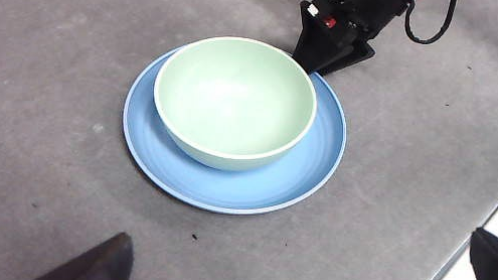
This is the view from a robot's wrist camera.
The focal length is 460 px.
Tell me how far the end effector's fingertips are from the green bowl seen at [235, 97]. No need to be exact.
339 mm.
